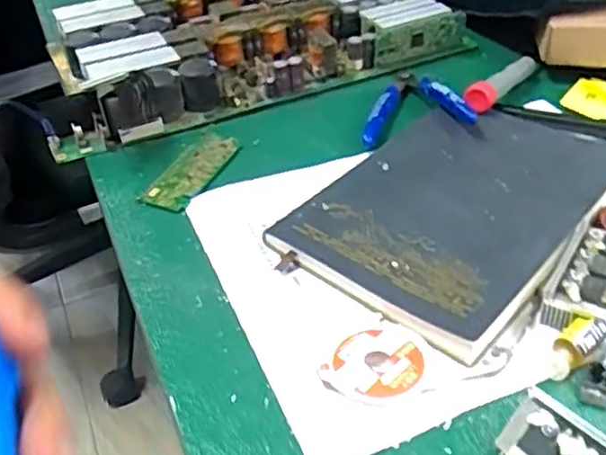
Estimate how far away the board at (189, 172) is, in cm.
47.0
